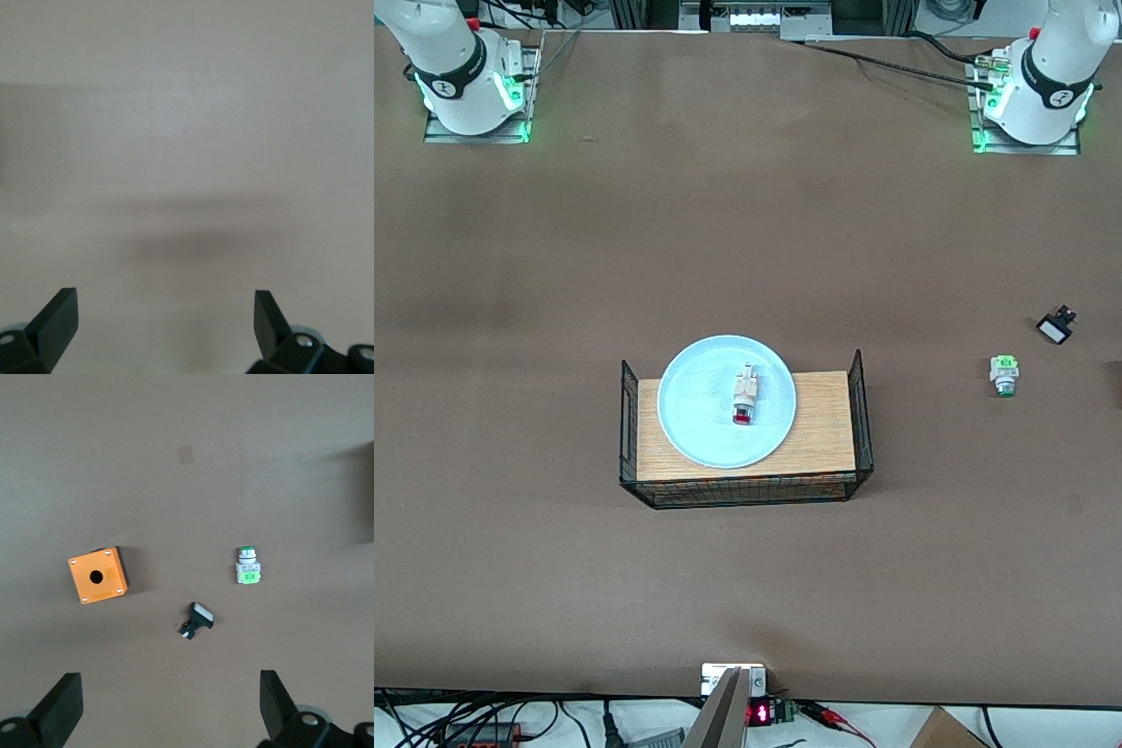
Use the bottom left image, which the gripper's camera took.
Query: Would the hand remain short of the small black switch located at (197, 619) following a 90 centimetres forward move along its axis? (Y/N)
Result: N
Query: Is the green cap located at (247, 565) within a radius of 61 centimetres around the gripper fingertips? (Y/N)
Result: Y
Query: In image terms, is the small black switch located at (197, 619) left of the end effector? (Y/N)
Result: N
